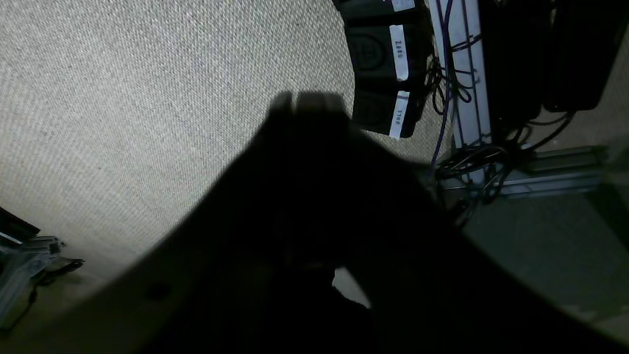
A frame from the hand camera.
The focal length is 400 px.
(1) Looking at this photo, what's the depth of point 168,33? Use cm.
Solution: 66
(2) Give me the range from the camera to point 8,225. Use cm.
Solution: 127
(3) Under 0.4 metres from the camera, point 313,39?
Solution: No.
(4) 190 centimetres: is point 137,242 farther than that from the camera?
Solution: No.
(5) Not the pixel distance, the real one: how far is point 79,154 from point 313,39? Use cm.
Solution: 67
